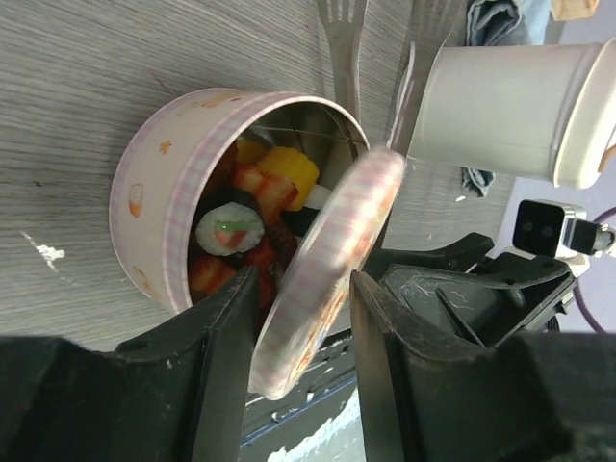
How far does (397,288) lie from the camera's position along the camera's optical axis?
218mm

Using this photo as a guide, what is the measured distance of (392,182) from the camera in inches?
6.10

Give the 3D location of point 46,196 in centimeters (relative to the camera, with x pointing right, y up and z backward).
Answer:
(-11.2, 1.5, -15.9)

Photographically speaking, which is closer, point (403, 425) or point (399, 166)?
point (403, 425)

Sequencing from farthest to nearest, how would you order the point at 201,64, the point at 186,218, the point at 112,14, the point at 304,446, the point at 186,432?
the point at 304,446
the point at 201,64
the point at 112,14
the point at 186,218
the point at 186,432

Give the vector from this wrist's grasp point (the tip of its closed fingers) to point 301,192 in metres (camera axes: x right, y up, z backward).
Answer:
(-0.002, 0.040, -0.064)

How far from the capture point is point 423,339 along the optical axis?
81mm

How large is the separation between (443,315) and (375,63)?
202 mm

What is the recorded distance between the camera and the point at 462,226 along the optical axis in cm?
57.8

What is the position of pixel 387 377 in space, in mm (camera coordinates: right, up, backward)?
(18, -33, -85)

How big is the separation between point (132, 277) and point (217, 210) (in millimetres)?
54

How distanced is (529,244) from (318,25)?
0.758 feet

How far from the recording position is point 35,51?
14.3 centimetres

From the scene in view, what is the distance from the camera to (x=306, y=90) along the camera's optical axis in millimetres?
254

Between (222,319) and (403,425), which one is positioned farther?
(222,319)

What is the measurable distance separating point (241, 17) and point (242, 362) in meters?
0.179

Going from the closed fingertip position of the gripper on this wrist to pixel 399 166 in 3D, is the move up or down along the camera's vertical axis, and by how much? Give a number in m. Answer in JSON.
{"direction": "up", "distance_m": 0.045}

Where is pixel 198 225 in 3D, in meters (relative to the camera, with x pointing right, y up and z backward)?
(-0.051, 0.003, -0.176)

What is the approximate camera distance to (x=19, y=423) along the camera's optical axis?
0.104 feet

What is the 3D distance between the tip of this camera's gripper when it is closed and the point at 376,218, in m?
0.037

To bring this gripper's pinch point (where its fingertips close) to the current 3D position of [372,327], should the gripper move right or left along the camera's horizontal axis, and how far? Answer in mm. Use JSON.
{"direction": "right", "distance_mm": 20}

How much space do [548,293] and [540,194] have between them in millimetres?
612

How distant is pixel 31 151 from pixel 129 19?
0.070 metres

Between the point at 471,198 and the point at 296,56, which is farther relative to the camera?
the point at 471,198

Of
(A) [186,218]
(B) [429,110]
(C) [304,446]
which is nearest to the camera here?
(A) [186,218]

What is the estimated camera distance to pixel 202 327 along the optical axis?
0.286 ft

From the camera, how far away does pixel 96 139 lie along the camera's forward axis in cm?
16.7
